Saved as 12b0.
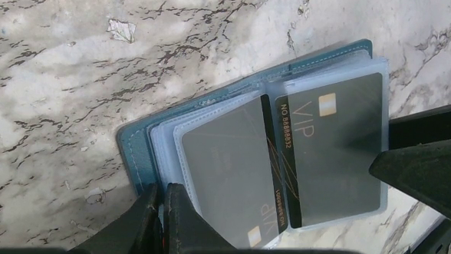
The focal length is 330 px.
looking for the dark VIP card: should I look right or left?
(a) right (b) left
(a) right
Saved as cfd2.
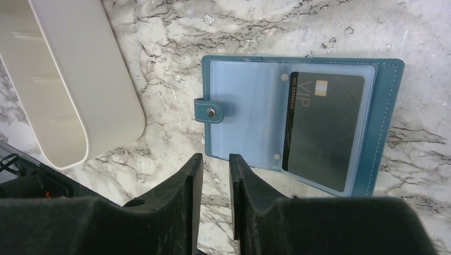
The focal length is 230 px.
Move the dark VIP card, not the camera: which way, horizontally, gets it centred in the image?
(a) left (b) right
(a) left
